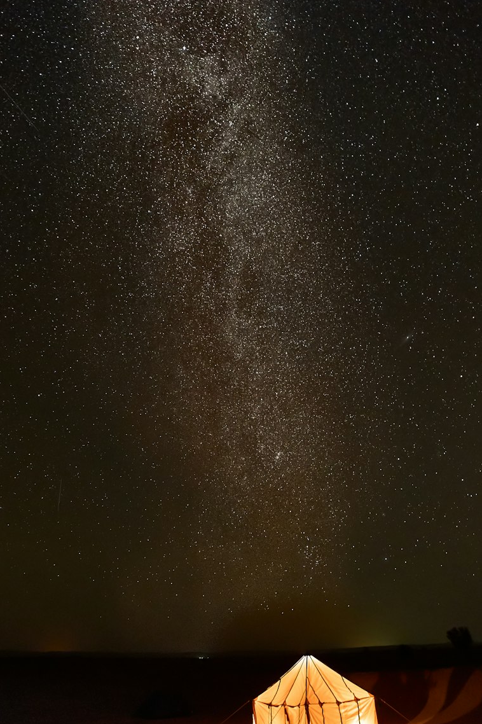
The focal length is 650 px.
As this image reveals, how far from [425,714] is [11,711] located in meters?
11.0

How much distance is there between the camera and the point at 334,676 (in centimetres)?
1300

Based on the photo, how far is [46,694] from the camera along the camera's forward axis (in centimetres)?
2042

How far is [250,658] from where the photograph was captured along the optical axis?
40.7m

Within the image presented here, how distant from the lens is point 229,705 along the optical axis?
19.1 metres

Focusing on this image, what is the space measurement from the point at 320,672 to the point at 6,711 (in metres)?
9.51

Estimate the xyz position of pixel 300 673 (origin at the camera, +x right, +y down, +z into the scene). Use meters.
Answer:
(1.21, 6.39, 13.09)

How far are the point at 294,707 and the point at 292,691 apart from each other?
1.28 ft

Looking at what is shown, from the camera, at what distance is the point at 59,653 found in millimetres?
38289

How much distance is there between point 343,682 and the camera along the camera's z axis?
1295 cm

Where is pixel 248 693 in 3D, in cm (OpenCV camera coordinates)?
(24, 1143, 2195)

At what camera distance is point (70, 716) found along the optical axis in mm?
16526

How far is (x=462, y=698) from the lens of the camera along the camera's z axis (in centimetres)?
1790

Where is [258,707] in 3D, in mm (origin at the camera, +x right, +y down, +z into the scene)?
(356, 7159, 13163)

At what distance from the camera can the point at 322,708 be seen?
1229cm

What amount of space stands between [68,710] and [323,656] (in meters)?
27.6
